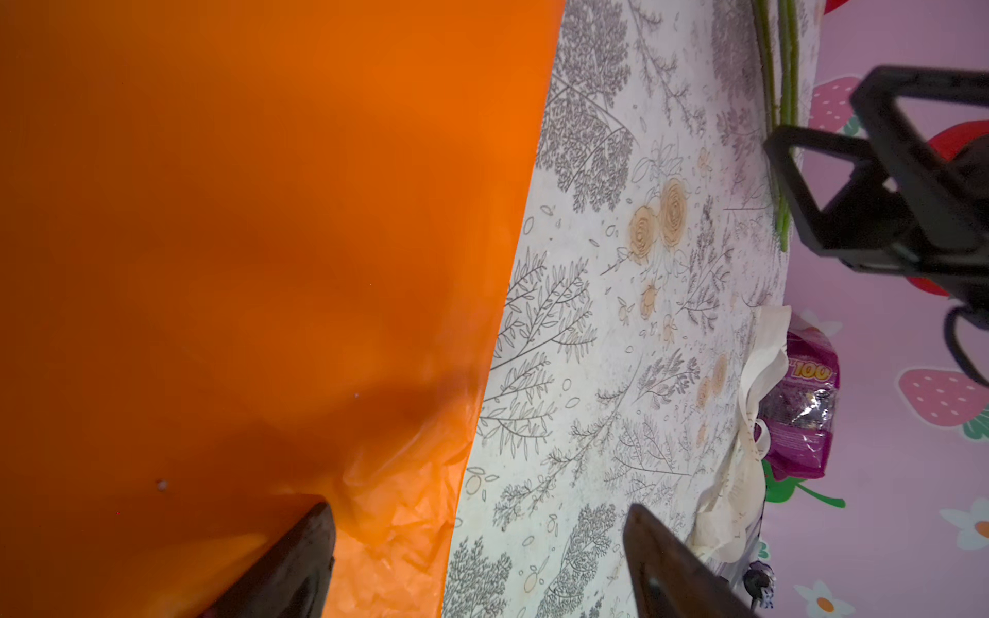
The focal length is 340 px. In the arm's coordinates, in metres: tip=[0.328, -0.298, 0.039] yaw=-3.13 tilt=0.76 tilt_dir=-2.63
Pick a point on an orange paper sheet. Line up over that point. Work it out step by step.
Orange paper sheet: pixel (240, 240)
Spot straight below the gripper: (425, 478)
Offset right in the image ≈ -0.046 m
Offset up in the image ≈ 0.070 m
Image right, in the arm's axes = (cos(yaw), sin(yaw)) = (cos(-3.13), sin(-3.13)) = (-1.000, -0.012)
Image up, in the arm's axes = (-sin(yaw), cos(yaw)) = (0.012, -1.000)
Move = offset right × image right + offset up × image up = -0.046 × (-1.000, -0.012) + 0.070 × (0.012, -1.000) = (0.047, -0.069) m
New position = tip + move = (0.328, -0.298) + (0.047, -0.069) = (0.375, -0.367) m
Distance to move = √(0.047² + (-0.069)²) = 0.083 m
Lined up before the move (within 0.02 m)? 0.083 ≥ 0.02, so no
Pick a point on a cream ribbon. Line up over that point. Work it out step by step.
Cream ribbon: pixel (750, 428)
Spot straight below the gripper: (425, 478)
Offset right in the image ≈ 0.405 m
Offset up in the image ≈ -0.093 m (measured parallel to the ground, though from here the point appears above the landing spot)
Image right, in the arm's axes = (cos(yaw), sin(yaw)) = (cos(-3.13), sin(-3.13)) = (-1.000, -0.012)
Image up, in the arm's axes = (-sin(yaw), cos(yaw)) = (0.012, -1.000)
Move = offset right × image right + offset up × image up = 0.405 × (-1.000, -0.012) + (-0.093) × (0.012, -1.000) = (-0.406, 0.088) m
New position = tip + move = (0.328, -0.298) + (-0.406, 0.088) = (-0.078, -0.210) m
Distance to move = √((-0.406)² + 0.088²) = 0.415 m
Lined up before the move (within 0.02 m)? 0.415 ≥ 0.02, so no
